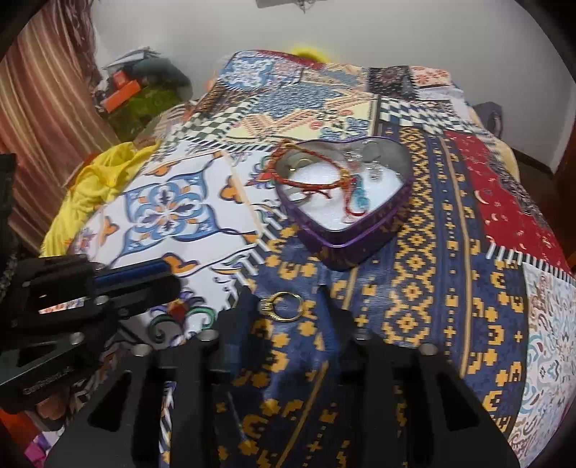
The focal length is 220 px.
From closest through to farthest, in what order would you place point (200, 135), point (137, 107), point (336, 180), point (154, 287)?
point (154, 287) < point (336, 180) < point (200, 135) < point (137, 107)

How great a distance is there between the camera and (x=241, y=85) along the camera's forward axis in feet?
1.53

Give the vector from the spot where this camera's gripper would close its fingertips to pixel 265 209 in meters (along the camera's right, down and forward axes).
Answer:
(-0.013, -0.059, 0.048)

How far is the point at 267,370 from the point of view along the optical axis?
0.332 feet

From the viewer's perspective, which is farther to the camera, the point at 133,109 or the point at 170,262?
the point at 133,109

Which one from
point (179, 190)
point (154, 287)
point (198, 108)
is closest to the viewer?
point (154, 287)

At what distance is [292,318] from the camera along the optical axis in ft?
0.38

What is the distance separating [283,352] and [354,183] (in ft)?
0.37

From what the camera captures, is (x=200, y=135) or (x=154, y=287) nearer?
(x=154, y=287)

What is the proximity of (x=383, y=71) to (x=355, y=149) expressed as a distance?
588 mm

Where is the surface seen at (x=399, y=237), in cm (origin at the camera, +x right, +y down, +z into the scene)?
(7.5, 0.0, 12.7)

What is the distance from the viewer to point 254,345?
112mm

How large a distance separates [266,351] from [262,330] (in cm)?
1.3

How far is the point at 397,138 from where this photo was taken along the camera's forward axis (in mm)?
187

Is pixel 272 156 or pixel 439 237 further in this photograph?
pixel 272 156

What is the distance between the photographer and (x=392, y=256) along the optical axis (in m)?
0.12

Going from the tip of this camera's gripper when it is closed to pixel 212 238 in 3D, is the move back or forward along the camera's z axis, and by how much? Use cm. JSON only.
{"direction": "forward", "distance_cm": 3.8}

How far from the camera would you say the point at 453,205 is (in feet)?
0.41

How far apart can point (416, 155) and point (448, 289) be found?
5.06 inches

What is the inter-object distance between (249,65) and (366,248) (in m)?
0.61

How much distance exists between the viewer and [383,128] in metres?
0.20

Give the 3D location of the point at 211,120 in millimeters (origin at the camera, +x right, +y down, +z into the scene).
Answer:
(-96, -164, 269)

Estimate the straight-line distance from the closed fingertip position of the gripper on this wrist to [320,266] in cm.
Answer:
3.0

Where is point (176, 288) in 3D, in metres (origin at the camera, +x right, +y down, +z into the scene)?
(-0.061, 0.029, 0.117)

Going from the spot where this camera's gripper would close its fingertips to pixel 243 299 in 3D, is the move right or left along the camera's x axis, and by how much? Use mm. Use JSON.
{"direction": "left", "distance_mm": 19}

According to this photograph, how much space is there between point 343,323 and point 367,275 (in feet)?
0.14

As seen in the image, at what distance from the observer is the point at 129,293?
0.10 metres
